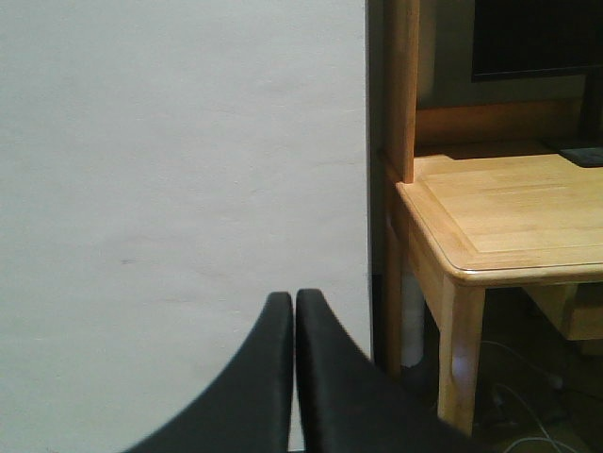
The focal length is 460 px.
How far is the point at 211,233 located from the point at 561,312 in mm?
555

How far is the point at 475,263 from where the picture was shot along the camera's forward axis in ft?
1.815

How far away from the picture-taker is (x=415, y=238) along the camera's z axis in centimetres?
71.6

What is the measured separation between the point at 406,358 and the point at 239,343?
528 mm

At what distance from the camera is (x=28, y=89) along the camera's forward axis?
0.757 meters

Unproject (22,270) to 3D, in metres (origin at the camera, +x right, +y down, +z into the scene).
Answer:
(-0.509, 0.122, 0.890)

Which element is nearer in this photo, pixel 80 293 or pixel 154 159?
pixel 154 159

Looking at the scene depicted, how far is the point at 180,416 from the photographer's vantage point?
0.219ft

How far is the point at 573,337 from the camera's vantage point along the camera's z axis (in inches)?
22.84

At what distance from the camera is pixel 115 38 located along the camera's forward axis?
2.386 ft

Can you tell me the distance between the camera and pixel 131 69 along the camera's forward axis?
744 mm

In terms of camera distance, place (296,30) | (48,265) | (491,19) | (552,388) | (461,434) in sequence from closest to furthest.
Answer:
(461,434)
(296,30)
(491,19)
(48,265)
(552,388)

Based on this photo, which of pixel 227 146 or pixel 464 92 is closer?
pixel 227 146

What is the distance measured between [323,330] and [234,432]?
36 mm

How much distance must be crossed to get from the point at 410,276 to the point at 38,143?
0.807 meters

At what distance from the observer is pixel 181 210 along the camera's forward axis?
2.743 feet

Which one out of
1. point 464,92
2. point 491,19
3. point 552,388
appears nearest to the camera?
point 491,19

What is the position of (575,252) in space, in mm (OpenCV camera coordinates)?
(336, 55, 563)

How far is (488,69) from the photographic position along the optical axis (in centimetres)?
81.9

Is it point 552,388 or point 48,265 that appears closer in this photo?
point 48,265

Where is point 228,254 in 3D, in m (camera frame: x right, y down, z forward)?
(-0.118, 0.090, 0.868)

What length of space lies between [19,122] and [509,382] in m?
1.347

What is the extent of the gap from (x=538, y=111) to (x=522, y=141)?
69mm
